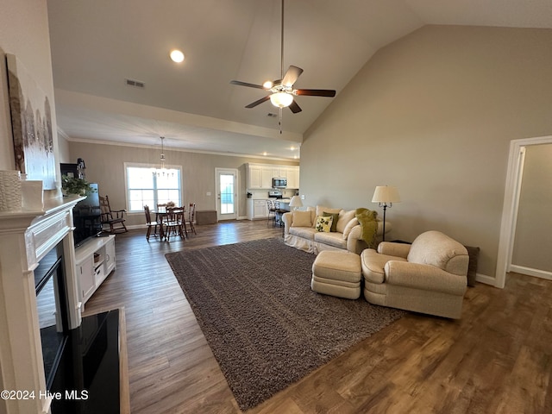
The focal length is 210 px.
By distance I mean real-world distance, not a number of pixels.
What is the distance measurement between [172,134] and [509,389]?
6808mm

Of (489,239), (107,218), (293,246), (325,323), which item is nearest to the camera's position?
(325,323)

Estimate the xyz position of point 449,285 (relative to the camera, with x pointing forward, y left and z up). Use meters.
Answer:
(2.19, -1.78, -0.80)

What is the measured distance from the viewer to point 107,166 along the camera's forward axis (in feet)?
20.7

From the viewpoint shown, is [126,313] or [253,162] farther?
[253,162]

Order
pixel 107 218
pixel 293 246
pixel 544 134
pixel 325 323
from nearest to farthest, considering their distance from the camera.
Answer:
pixel 325 323 → pixel 544 134 → pixel 293 246 → pixel 107 218

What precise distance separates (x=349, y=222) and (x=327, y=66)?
3.10m

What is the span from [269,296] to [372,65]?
489 centimetres

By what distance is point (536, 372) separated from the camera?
1.66m

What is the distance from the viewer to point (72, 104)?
3.54 m

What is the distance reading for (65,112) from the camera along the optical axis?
3.99 m

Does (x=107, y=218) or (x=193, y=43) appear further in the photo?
(x=107, y=218)

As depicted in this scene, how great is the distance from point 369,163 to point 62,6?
204 inches

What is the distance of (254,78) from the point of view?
4090 millimetres

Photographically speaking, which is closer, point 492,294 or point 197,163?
point 492,294

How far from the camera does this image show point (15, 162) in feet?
3.89

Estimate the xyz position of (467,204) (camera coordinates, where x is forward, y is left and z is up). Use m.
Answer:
(3.31, -2.98, 0.03)

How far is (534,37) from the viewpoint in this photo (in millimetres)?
2684

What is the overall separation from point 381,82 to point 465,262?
374cm

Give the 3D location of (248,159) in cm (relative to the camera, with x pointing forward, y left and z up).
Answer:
(881, 112, 194)

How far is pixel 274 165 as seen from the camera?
9234 millimetres

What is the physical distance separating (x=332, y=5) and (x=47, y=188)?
13.3ft

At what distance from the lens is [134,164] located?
22.0 feet
